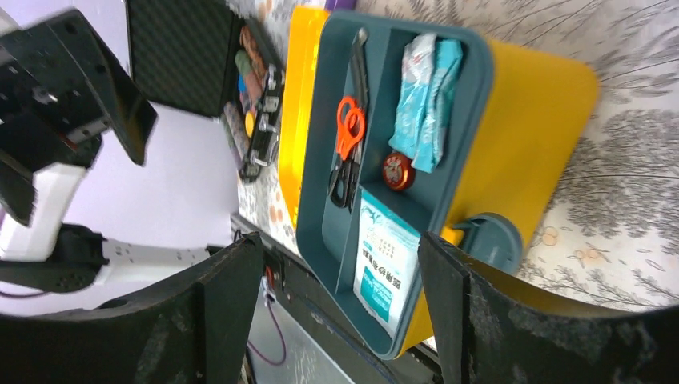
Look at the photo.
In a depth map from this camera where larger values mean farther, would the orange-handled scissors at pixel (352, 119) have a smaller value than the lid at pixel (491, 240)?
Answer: no
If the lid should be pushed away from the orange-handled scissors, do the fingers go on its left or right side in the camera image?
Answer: left
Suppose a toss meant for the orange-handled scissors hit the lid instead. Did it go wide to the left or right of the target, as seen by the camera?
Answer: right
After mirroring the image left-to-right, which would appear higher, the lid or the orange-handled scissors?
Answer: the orange-handled scissors
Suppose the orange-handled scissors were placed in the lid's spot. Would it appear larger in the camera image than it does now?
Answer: yes
